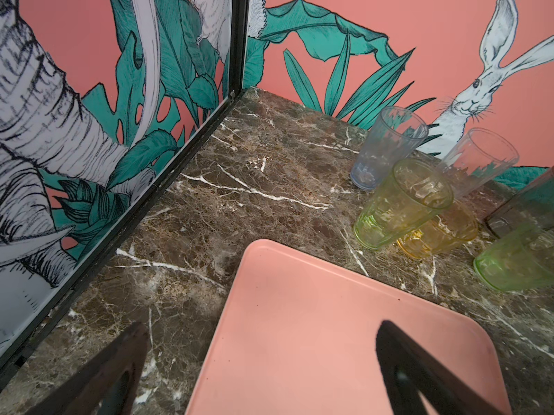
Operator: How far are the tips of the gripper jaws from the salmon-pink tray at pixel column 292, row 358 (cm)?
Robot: Looks like 25.0cm.
